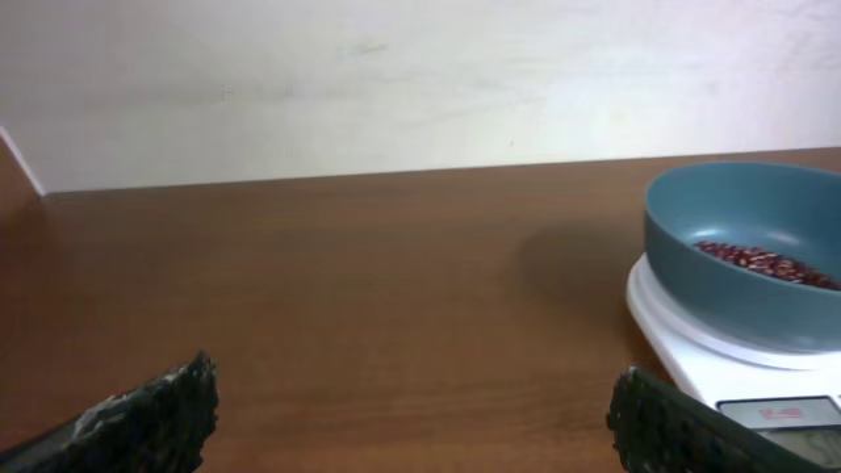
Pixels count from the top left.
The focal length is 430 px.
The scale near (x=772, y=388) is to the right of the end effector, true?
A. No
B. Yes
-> B
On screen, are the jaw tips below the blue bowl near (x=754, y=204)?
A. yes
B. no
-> A
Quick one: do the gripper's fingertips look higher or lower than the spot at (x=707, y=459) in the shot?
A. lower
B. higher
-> B
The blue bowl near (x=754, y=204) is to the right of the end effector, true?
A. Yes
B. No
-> A
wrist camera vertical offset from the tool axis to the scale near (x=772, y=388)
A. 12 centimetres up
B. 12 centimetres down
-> B
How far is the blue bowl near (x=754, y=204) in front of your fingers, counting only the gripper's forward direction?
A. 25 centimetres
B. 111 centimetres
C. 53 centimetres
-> A
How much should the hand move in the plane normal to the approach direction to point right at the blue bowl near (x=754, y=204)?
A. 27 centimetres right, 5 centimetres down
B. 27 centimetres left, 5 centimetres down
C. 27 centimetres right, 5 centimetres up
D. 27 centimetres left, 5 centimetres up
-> A
